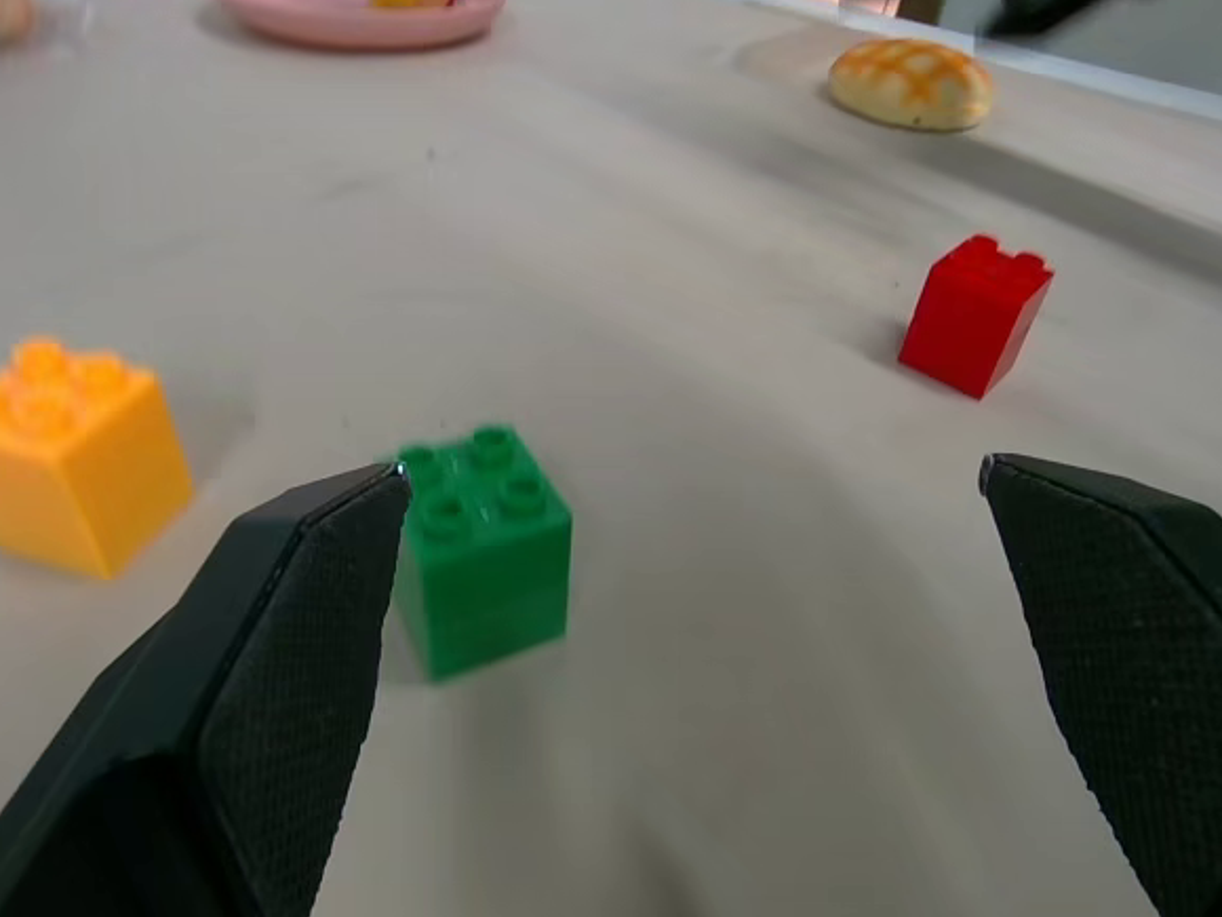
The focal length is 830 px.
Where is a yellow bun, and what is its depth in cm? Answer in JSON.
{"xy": [913, 83], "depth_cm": 46.1}
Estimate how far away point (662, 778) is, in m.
0.16
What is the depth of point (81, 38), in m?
0.48
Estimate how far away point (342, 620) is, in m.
0.08
